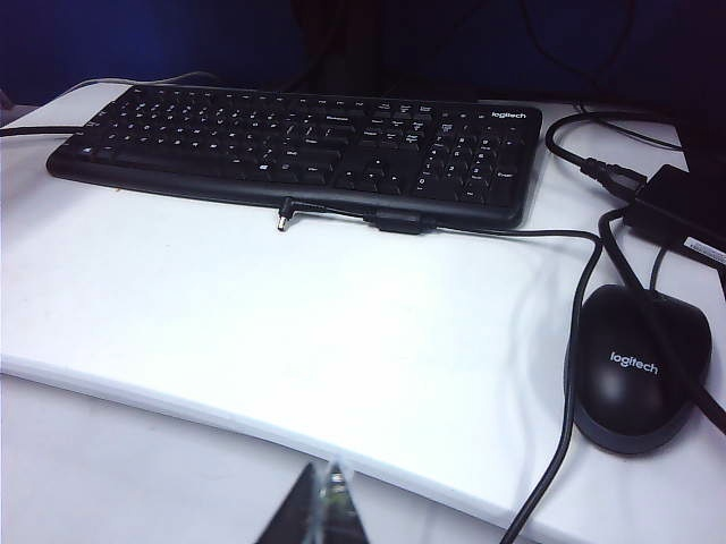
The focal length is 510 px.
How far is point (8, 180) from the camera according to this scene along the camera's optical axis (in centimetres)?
50.1

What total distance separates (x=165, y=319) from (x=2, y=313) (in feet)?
0.388

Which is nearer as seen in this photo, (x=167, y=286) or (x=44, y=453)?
(x=44, y=453)

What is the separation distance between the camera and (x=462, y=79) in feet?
1.868

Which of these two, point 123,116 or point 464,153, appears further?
point 123,116

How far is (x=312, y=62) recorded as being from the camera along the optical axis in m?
0.517

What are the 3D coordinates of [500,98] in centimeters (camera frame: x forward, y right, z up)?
(56.0, 14.2, 18.7)

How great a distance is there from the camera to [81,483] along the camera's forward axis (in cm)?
26.8

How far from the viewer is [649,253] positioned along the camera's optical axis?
34.4cm

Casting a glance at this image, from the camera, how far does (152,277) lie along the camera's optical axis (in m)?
0.369

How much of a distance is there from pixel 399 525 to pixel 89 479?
16.2 cm

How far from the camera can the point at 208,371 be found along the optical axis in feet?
0.980

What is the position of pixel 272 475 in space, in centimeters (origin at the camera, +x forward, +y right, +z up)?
(26.4, -4.9, -10.5)

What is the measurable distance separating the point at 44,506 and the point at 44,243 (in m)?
0.229

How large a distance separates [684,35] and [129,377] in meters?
0.546

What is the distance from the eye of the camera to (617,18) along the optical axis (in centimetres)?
48.7

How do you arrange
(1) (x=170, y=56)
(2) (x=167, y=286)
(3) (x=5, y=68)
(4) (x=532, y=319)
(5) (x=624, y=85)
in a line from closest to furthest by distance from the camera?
(4) (x=532, y=319) < (2) (x=167, y=286) < (5) (x=624, y=85) < (1) (x=170, y=56) < (3) (x=5, y=68)
